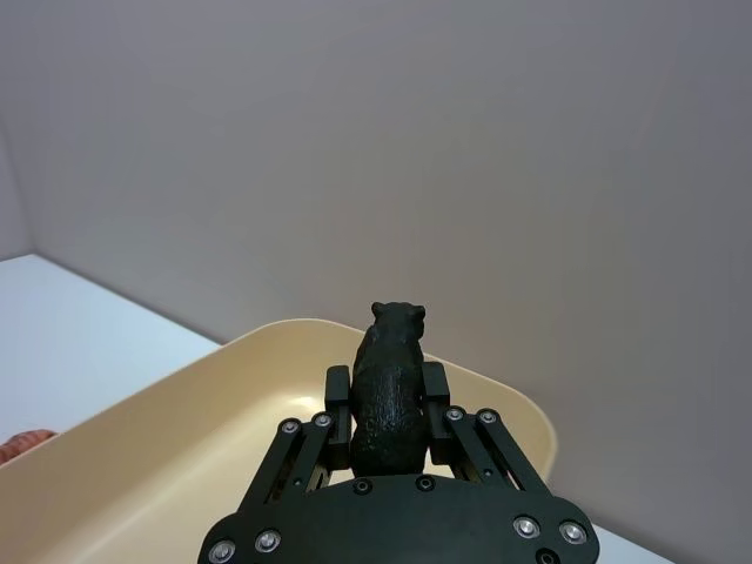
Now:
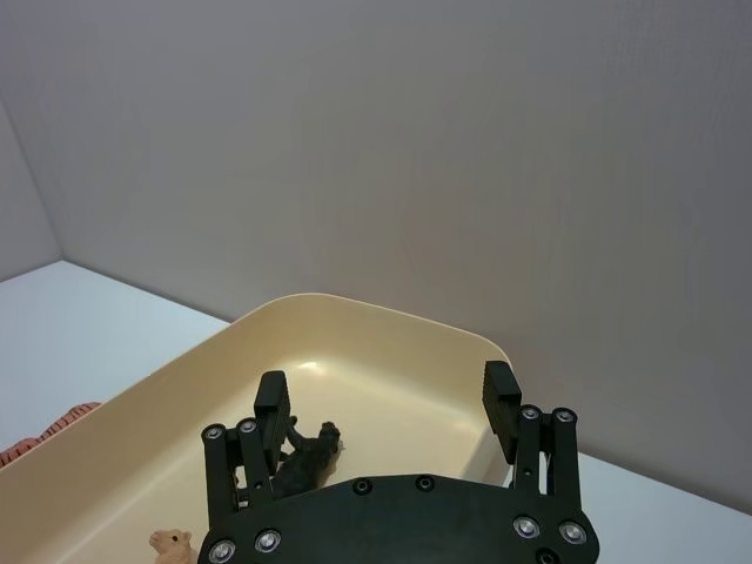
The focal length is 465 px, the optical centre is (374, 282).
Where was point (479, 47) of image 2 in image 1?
[562, 52]
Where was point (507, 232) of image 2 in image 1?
[563, 272]
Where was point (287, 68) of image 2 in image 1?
[319, 60]
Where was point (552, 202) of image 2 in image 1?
[626, 243]
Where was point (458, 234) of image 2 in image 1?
[502, 269]
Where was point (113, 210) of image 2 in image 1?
[96, 204]
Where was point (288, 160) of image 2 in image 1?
[306, 165]
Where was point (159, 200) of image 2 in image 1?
[149, 197]
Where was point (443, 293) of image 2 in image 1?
[473, 335]
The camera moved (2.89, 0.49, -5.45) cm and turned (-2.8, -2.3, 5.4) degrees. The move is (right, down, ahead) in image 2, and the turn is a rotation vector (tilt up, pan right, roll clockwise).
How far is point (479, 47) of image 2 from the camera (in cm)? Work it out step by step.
Same point in image 1: (562, 52)
Lens distortion: small
Without the rotation = (562, 52) rotated by (2.8, 2.3, -5.4) degrees = (565, 0)
Disparity in x = 565 − 479 = 86 px
Pixels from centre = 565 − 374 = 191 px
Depth = (focal length × move right − pixels from centre × move ahead) / disparity = (465 × 2.89 − 191 × (-5.45)) / 86 = (1343.85 − (-1040.95)) / 86 = 2384.8 / 86 = 27.7 cm
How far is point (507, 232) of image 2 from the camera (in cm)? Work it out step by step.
Same point in image 1: (563, 272)
Lens distortion: small
Without the rotation = (563, 272) rotated by (2.8, 2.3, -5.4) degrees = (583, 230)
Disparity in x = 583 − 507 = 76 px
Pixels from centre = 583 − 374 = 209 px
Depth = (focal length × move right − pixels from centre × move ahead) / disparity = (465 × 2.89 − 209 × (-5.45)) / 76 = (1343.85 − (-1139.05)) / 76 = 2482.9 / 76 = 32.7 cm
